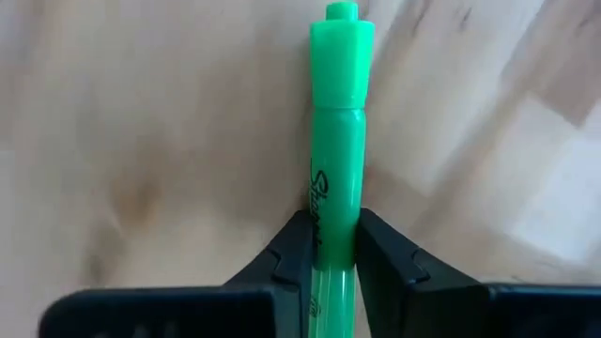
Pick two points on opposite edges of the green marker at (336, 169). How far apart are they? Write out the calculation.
Real size ≈ 1.5 cm
Endpoints: (310, 169), (362, 170)
Apparent size = √((362 − 310)² + (170 − 169)²) = 52 px
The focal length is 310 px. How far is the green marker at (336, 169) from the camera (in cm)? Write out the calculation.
Depth = focal length × real size / apparent size = 310 × 1.5 / 52 = 8.9 cm
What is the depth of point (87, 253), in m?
0.099
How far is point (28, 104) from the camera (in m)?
0.087
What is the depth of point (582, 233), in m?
0.126
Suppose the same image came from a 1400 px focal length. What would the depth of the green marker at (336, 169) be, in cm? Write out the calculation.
Depth = focal length × real size / apparent size = 1400 × 1.5 / 52 = 40.4 cm
